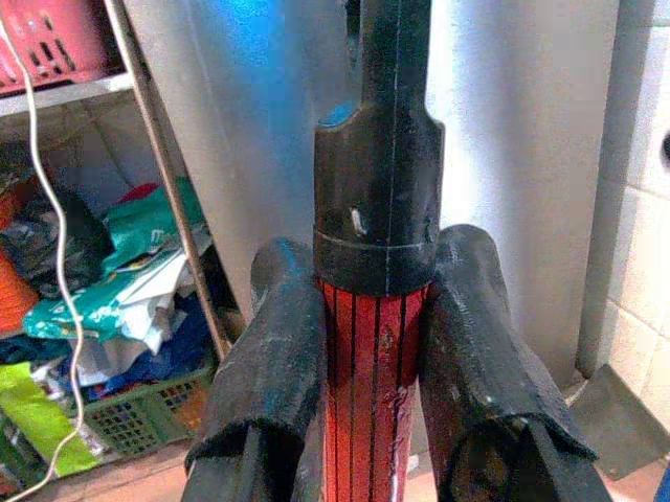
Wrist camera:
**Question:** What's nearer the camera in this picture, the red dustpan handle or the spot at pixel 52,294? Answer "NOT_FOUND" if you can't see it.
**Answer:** the red dustpan handle

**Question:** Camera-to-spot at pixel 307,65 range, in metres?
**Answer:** approx. 0.461 metres

